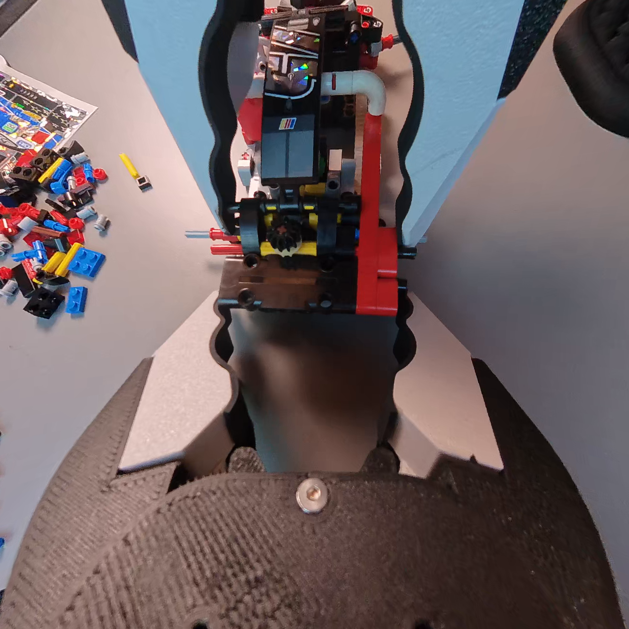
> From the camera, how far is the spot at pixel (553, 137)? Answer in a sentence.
The spot at pixel (553, 137) has a depth from the camera of 176 mm.
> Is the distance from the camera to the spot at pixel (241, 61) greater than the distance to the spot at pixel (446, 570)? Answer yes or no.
yes
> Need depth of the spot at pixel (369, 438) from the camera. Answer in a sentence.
The depth of the spot at pixel (369, 438) is 132 mm.
